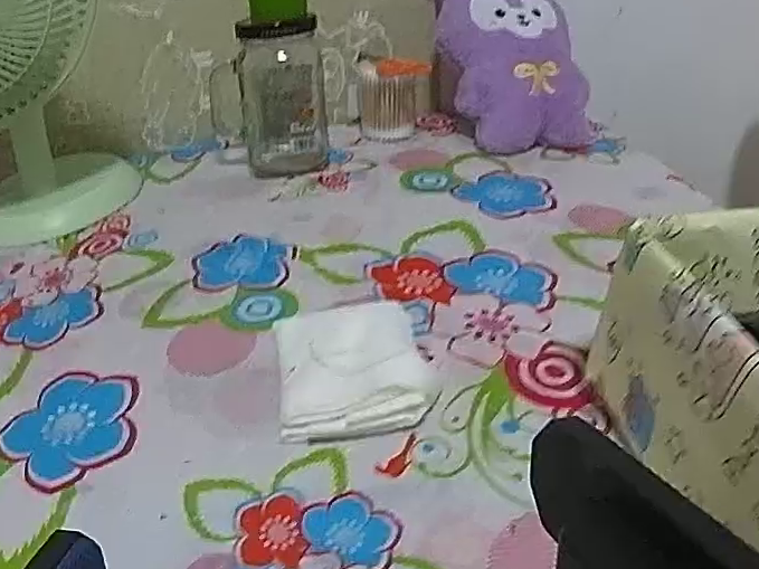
The fluffy purple plush at <500, 26> vs the white towel at <357, 373>: which one is larger in actual size?
the fluffy purple plush
To get the flowered cloth at <96, 385> over to the fluffy purple plush at <500, 26>, would it have to go right or left in the image?
right
in the frame, does the white towel at <357, 373> sit left or right of the fluffy purple plush at <500, 26>?
left
Considering only the vertical axis of the image, is the flowered cloth at <96, 385> down or up from the fluffy purple plush at <500, 26>?
down
If the robot picked up the fluffy purple plush at <500, 26> and carried it over to the white towel at <357, 373>, would it move up or down in the image?
down
